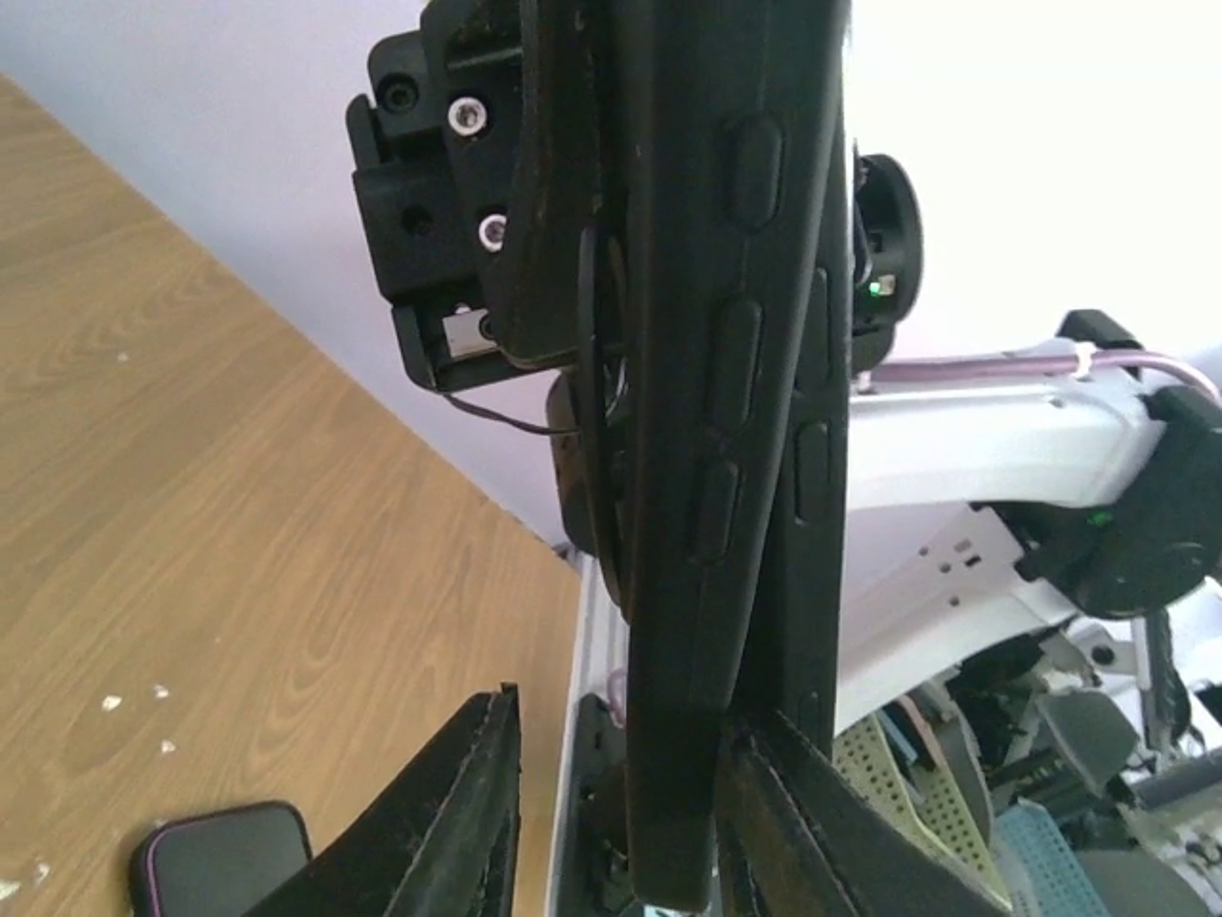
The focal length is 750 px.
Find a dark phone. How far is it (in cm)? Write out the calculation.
Pixel: (214, 864)
Opposite edges: (130, 884), (307, 847)
Span in pixels = √((307 − 130)² + (884 − 847)²) = 181 px
Actual span ≈ 7.4 cm
Depth = focal length × actual span / span in pixels = 750 × 7.4 / 181 = 30.7 cm
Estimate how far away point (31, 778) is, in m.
0.293
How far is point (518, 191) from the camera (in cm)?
10.7
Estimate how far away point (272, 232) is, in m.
0.633
